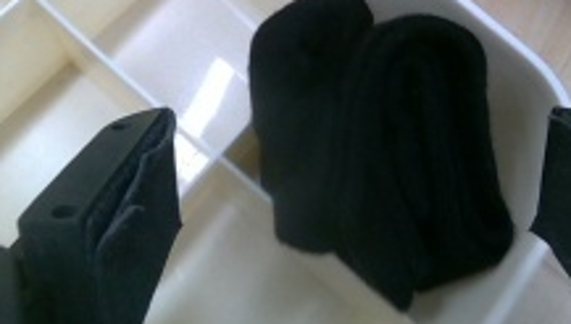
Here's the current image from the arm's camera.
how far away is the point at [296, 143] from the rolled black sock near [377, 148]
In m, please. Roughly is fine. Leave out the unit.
0.02
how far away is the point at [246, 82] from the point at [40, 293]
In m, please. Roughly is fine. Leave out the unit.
0.13
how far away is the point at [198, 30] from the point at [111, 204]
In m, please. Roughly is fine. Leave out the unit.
0.13
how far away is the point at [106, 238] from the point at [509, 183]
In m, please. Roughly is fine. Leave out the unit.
0.10
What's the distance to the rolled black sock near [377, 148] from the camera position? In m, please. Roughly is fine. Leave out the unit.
0.13
